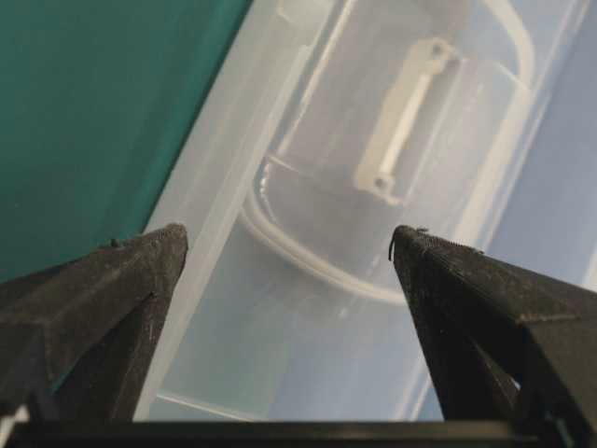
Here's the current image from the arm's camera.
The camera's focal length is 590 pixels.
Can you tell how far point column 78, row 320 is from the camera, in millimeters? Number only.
102
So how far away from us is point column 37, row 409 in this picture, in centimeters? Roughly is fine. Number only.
9
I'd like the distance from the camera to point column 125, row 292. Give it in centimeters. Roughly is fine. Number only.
12
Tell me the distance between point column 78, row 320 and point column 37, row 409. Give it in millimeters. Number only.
17
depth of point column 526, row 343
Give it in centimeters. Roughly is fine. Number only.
9
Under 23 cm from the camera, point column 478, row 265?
Yes.
